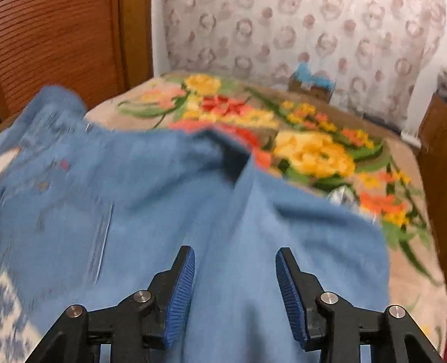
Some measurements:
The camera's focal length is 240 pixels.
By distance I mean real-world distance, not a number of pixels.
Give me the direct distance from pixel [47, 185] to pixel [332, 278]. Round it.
That's roughly 0.30 metres.

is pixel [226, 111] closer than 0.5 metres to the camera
No

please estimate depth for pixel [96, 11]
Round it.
Approximately 0.79 metres.

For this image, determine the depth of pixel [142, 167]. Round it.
It's about 0.22 metres away.

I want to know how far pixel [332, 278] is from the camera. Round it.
About 0.18 metres.

